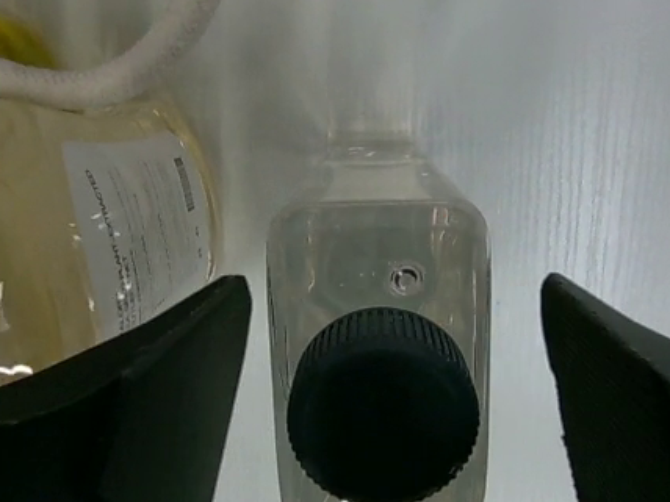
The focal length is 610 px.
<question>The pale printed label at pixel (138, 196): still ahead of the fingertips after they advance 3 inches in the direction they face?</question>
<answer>Nope.</answer>
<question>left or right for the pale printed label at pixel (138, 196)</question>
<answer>Left.</answer>
